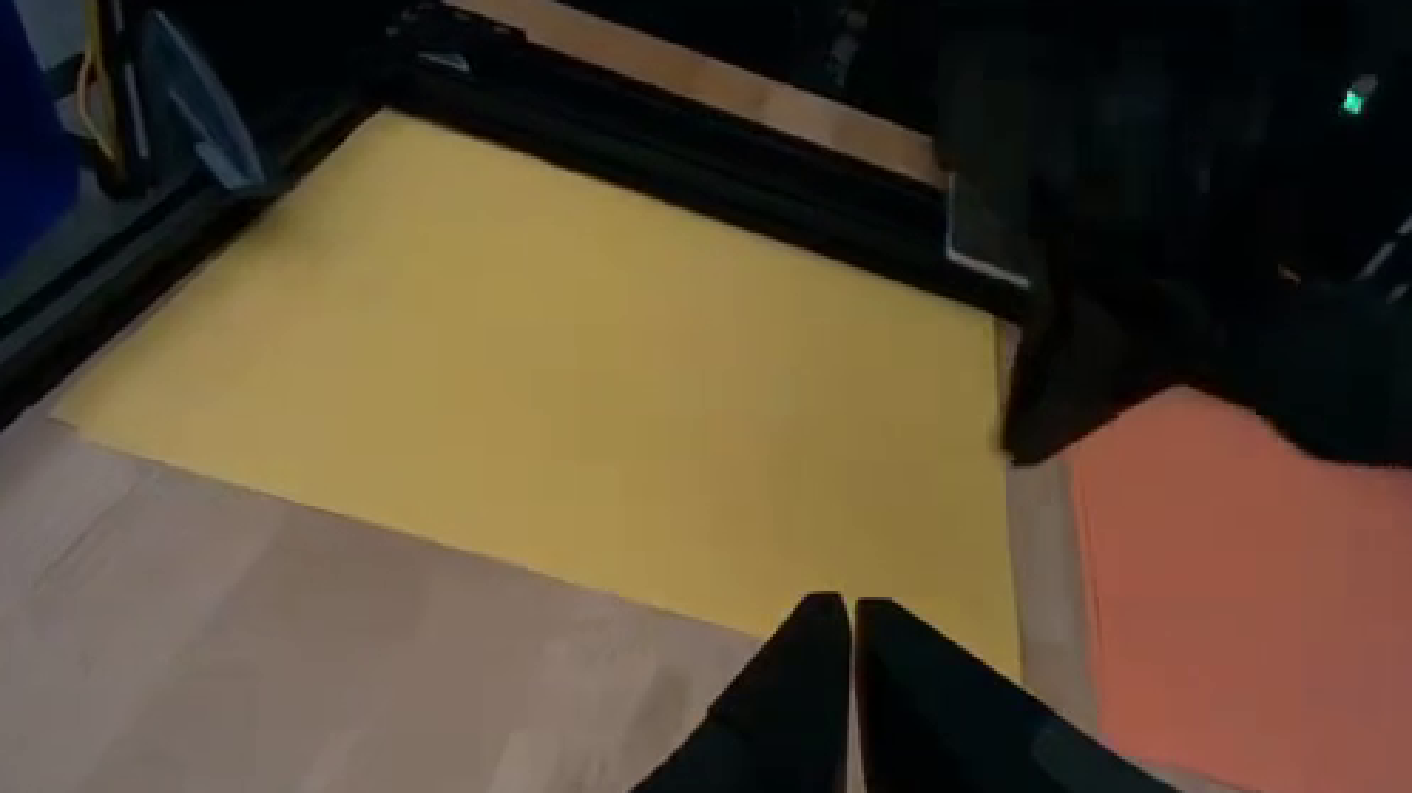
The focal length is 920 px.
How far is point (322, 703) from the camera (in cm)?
24.0
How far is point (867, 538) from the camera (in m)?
0.34
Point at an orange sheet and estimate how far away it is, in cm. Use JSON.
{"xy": [1376, 652], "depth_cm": 37.3}
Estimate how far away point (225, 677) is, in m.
0.24
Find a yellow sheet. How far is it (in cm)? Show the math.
Position in the image: (501, 359)
Edges: (208, 267), (1003, 503)
Apparent span = √((1003 - 208)² + (503 - 267)²) = 829 px
Actual span ≈ 31.4 cm
Depth = focal length · actual span / apparent span = 920 · 31.4 / 829 = 34.8 cm
